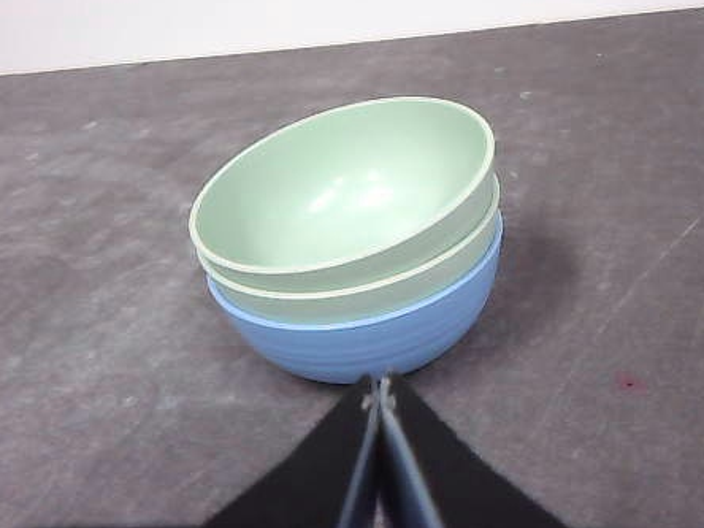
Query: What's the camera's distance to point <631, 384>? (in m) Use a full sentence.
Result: The camera sees point <631, 384> at a depth of 0.291m.
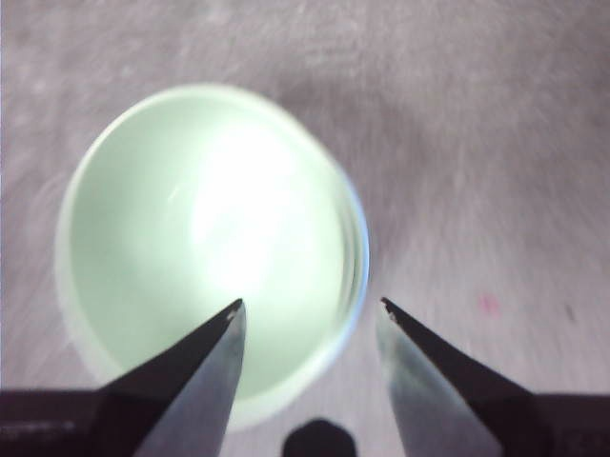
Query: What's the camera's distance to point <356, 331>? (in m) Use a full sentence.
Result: The camera sees point <356, 331> at a depth of 0.237m.
